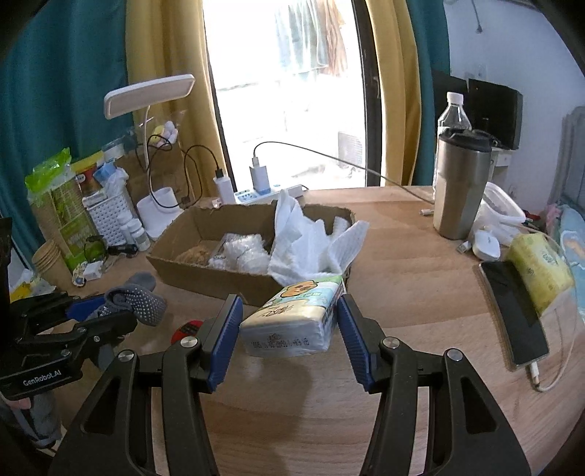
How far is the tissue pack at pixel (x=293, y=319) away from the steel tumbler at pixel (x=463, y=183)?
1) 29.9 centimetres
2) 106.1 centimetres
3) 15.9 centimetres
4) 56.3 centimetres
1) 29.9 centimetres

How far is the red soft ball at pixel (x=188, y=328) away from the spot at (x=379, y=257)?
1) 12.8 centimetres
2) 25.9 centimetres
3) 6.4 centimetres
2) 25.9 centimetres

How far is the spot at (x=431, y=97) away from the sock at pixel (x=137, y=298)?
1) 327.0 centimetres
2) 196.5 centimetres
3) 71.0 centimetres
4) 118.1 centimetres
4) 118.1 centimetres

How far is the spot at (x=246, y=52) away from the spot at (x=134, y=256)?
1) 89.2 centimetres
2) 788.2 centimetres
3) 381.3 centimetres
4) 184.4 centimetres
4) 184.4 centimetres

